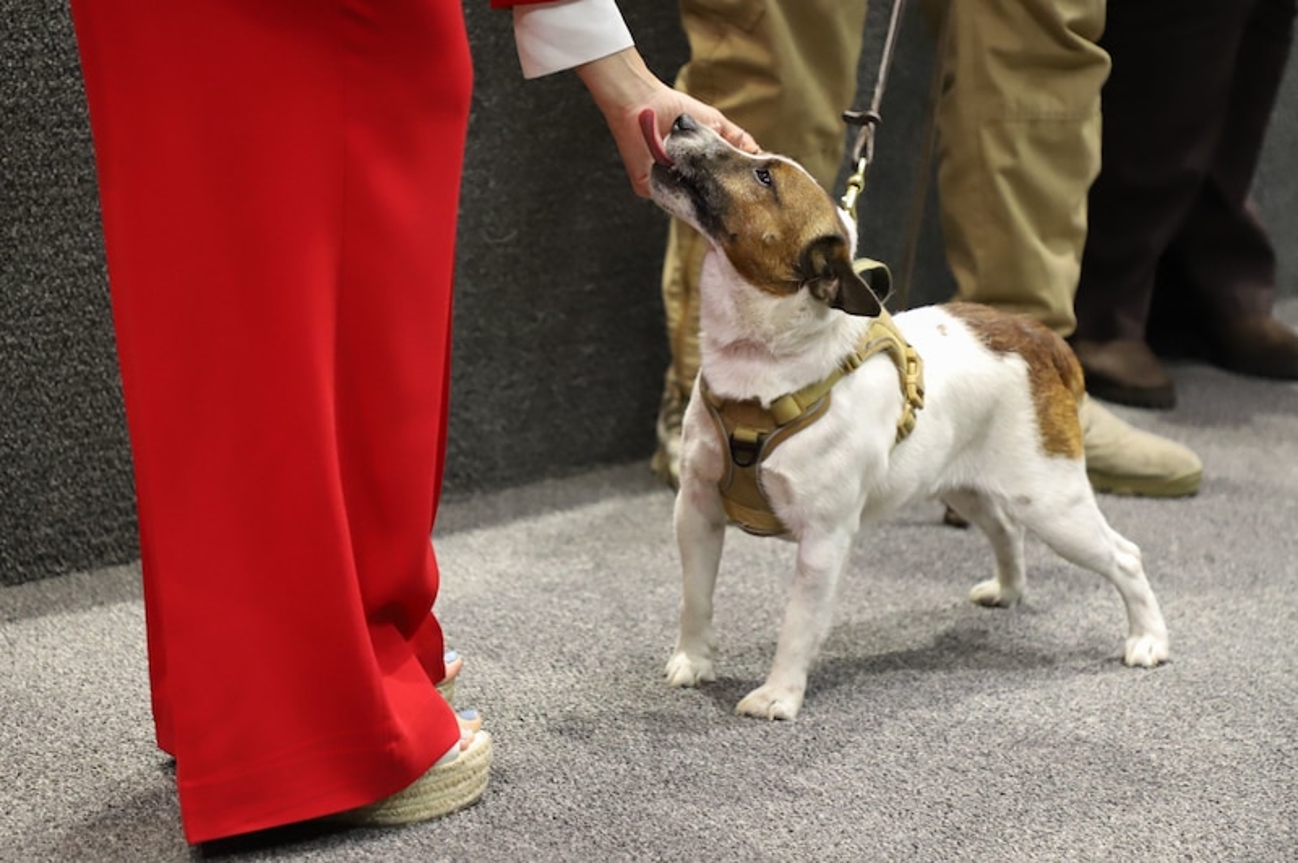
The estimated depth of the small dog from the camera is 1.75m.
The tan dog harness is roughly 0.18m across.
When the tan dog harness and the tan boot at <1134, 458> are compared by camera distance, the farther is the tan boot.
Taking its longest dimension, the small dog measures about 0.56m.
